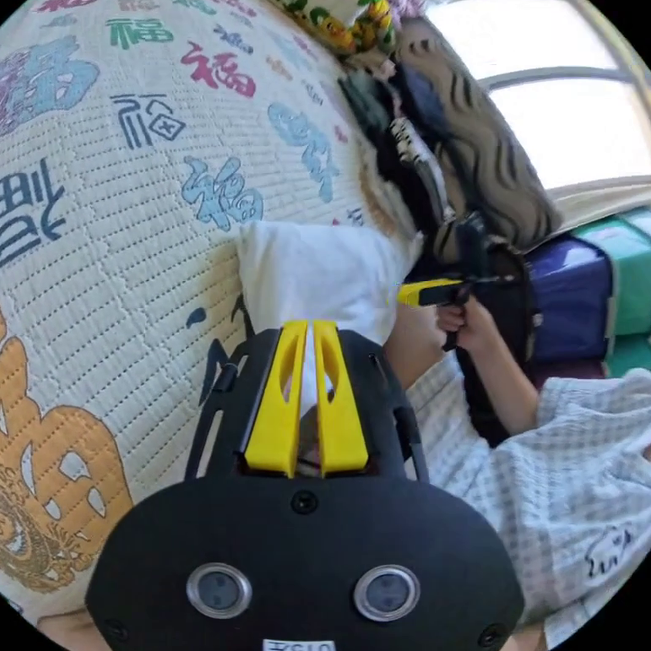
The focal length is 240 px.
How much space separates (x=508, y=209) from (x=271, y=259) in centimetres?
117.0

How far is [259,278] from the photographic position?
0.204 metres

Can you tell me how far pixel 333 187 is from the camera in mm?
387

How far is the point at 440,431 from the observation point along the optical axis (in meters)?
0.396

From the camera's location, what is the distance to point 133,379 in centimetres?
13.8

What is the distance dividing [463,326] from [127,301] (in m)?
0.459

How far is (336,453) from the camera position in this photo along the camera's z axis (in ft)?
0.208

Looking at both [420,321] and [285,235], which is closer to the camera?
[285,235]

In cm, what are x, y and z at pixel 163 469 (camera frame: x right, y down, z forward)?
(-12.9, 11.9, 14.3)

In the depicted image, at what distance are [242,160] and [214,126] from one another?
5.8 cm

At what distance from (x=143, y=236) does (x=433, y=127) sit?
0.940m

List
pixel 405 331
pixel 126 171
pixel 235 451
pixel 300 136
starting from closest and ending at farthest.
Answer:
1. pixel 235 451
2. pixel 126 171
3. pixel 300 136
4. pixel 405 331

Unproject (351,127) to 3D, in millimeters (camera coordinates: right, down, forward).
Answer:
(83, -568, 539)

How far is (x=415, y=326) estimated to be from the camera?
1.686 ft

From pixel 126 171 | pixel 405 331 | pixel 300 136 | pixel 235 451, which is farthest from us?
pixel 405 331

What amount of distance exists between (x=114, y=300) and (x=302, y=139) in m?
0.382

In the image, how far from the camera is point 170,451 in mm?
152

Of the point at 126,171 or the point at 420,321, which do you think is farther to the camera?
the point at 420,321

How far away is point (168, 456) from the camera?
5.88 inches

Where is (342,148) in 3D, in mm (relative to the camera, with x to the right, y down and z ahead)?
(43, -404, 451)

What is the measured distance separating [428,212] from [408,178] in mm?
150

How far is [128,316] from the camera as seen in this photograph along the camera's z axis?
0.457 feet
